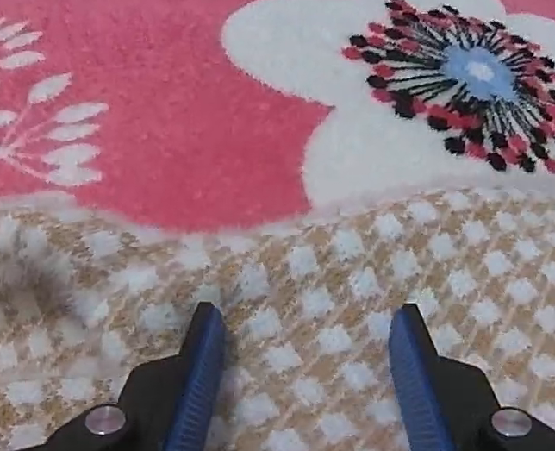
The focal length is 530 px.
1. From where the camera is, is point (389,96) the more distant one compared to point (359,327)?
yep
2. From where the camera is, is point (201,301) the more distant one compared to point (426,421)?
yep
3. From where the camera is, is point (515,128) the more distant one compared to point (266,398)?
yep
4. What's the distance from my viewpoint to point (298,147)?
21.4 centimeters
